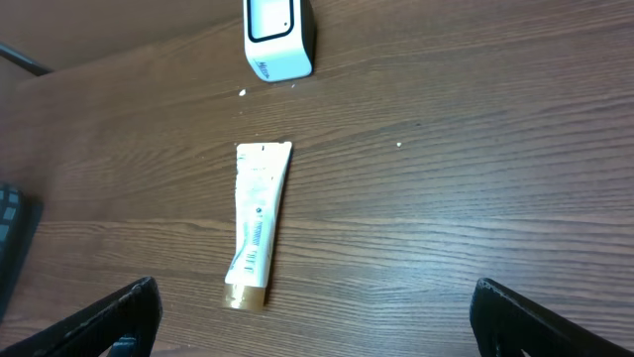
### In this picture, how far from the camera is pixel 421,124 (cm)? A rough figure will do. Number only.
38

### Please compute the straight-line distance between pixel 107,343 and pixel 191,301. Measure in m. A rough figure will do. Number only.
0.39

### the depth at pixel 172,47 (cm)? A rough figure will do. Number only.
63

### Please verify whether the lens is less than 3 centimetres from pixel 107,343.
No

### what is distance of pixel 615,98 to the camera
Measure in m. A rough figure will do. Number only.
0.31

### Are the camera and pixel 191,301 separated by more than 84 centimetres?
No

